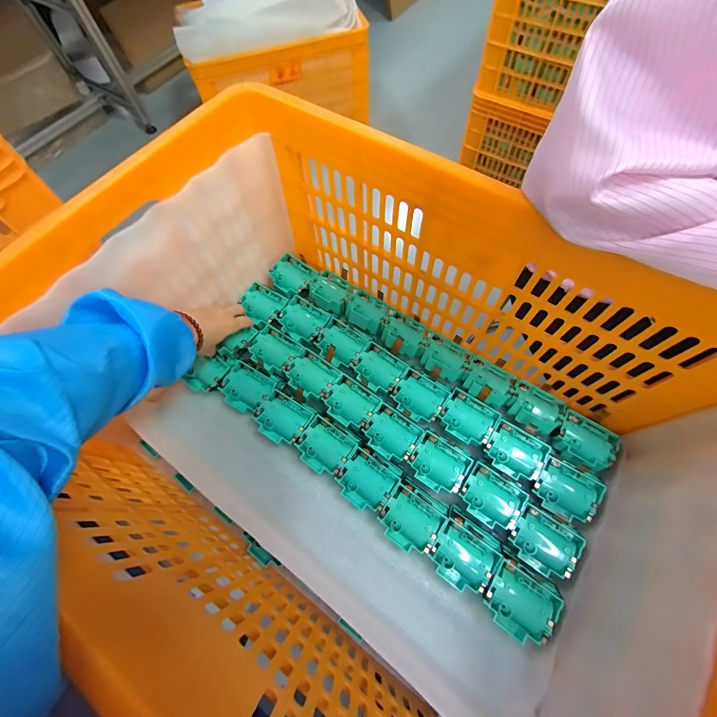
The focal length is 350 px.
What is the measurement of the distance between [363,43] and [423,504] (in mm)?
1549

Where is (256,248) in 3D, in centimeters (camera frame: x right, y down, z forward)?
(-16.4, -17.7, 56.4)

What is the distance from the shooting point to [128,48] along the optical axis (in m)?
1.60

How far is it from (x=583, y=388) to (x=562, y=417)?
50 millimetres

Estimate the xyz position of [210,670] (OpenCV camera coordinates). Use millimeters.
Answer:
(-100, 210, 235)

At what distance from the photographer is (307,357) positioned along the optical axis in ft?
1.79

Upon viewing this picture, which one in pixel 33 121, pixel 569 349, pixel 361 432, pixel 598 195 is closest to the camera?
pixel 598 195

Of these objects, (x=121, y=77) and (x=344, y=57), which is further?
(x=121, y=77)

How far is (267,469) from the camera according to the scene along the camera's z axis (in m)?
0.51

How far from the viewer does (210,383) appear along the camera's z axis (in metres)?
0.53

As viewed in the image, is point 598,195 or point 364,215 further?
point 364,215

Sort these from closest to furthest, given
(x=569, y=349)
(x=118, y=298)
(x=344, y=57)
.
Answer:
(x=118, y=298)
(x=569, y=349)
(x=344, y=57)

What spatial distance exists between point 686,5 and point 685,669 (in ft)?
1.45

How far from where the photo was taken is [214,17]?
43.67 inches

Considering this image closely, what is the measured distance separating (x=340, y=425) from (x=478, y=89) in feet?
3.58

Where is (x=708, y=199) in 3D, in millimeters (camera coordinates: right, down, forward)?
(240, -109, 240)

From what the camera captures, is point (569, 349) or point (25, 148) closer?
point (569, 349)

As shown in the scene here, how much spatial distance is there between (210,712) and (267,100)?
1.769 feet

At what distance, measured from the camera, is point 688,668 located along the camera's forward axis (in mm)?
257

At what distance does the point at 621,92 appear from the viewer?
0.24m

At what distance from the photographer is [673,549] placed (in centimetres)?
32.3

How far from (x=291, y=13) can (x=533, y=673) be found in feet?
5.64

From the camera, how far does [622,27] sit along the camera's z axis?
9.21 inches
